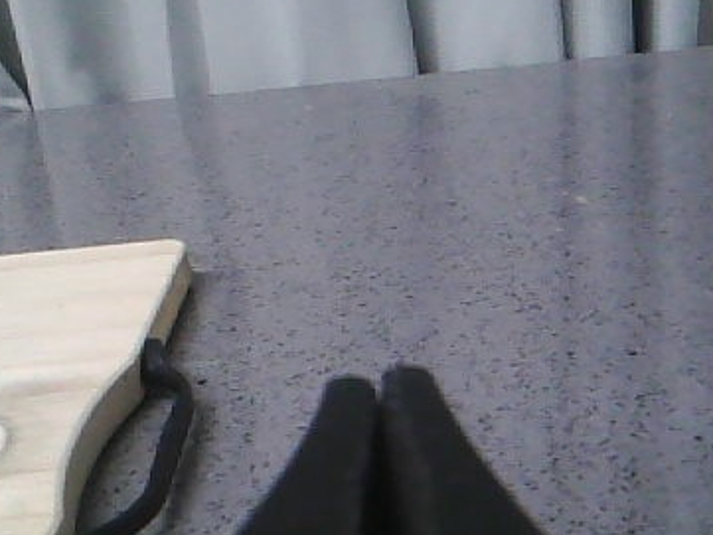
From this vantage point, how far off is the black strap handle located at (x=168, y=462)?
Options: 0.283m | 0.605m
0.283m
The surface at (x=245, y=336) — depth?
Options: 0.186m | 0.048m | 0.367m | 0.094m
0.367m
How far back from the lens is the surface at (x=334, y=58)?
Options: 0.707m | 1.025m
0.707m
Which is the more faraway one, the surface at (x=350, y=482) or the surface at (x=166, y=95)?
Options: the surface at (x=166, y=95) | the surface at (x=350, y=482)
the surface at (x=166, y=95)
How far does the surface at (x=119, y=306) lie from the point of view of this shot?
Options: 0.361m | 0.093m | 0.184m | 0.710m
0.361m
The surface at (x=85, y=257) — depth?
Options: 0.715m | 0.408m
0.408m
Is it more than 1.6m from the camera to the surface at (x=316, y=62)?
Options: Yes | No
No
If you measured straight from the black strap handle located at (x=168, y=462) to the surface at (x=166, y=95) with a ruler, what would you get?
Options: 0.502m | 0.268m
0.502m
